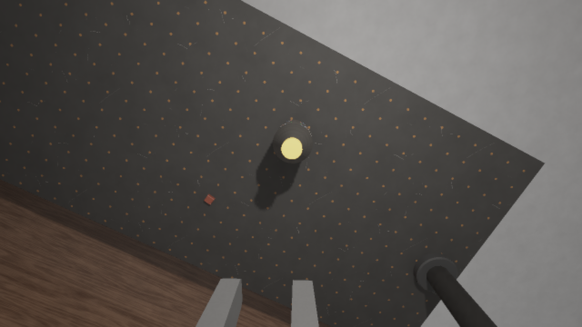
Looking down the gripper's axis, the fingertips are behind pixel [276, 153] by 33.6cm.
